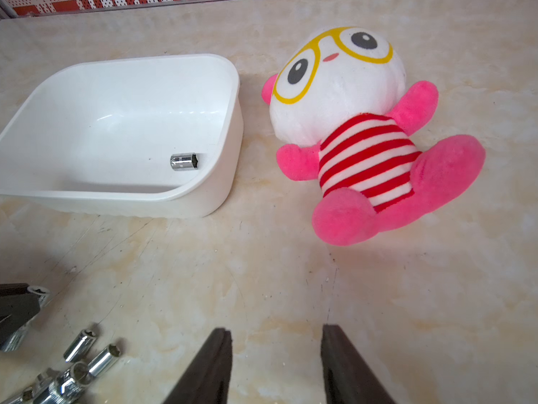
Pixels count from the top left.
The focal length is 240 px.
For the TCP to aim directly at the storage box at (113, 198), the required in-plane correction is 130 mm to the left and 8 mm up.
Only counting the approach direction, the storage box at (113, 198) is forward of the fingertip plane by 114 mm.
